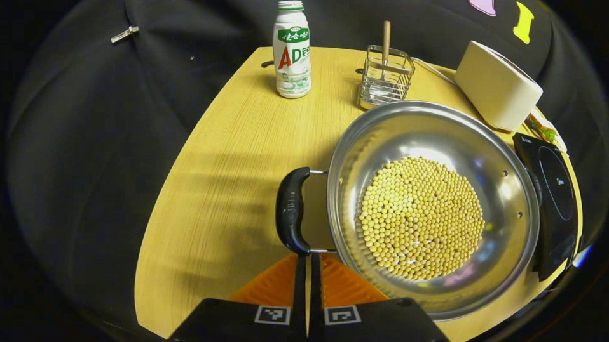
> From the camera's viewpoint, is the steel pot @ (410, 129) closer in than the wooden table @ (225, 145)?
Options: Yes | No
Yes
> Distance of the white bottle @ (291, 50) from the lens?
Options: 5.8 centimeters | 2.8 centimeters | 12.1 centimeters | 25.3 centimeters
25.3 centimeters
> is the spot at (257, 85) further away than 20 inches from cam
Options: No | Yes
No
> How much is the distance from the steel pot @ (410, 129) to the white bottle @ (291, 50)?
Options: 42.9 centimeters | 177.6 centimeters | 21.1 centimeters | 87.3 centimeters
21.1 centimeters
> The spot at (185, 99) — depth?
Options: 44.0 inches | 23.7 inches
23.7 inches
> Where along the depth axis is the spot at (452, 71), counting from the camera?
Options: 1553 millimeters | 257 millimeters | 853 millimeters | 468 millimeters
468 millimeters
